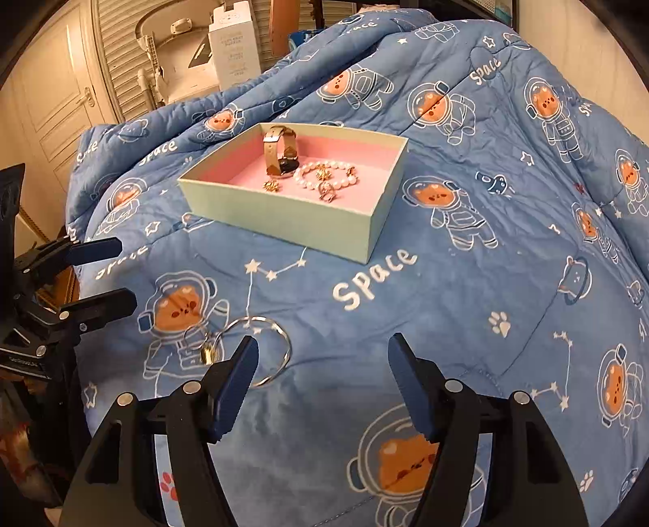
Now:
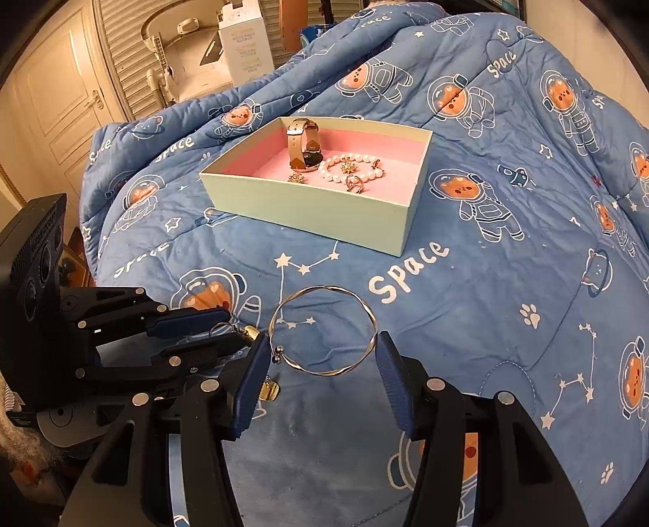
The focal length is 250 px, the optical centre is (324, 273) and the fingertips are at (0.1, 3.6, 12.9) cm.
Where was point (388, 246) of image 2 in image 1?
[354, 254]
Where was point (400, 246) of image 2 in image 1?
[366, 253]
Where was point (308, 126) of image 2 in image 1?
[285, 133]
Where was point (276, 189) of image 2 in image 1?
[249, 197]
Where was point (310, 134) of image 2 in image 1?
[288, 141]
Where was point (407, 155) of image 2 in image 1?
[382, 162]
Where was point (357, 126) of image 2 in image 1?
[333, 133]
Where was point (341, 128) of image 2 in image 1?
[318, 135]
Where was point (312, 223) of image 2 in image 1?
[283, 229]
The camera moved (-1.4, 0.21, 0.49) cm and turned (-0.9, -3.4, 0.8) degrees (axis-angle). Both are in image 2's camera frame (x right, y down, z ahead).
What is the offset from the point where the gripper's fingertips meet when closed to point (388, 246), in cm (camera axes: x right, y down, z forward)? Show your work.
In image 1: (354, 254)
Lens distortion: too large to triangulate
Depth ≈ 17.8 cm
Right of the camera ≈ 4.7 cm
Down from the camera ≈ -2.0 cm
Offset = (right, down, depth) − fingertips = (4.7, -2.0, 17.8) − (0.1, 3.6, 12.9) = (4.6, -5.6, 4.9) cm
Between the fingers? no
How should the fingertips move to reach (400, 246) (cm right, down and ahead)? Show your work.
In image 1: (366, 253)
Lens distortion: too large to triangulate
Depth ≈ 17.2 cm
Right of the camera ≈ 5.5 cm
Down from the camera ≈ -1.9 cm
Offset = (right, down, depth) − fingertips = (5.5, -1.9, 17.2) − (0.1, 3.6, 12.9) = (5.4, -5.5, 4.3) cm
Between the fingers? no
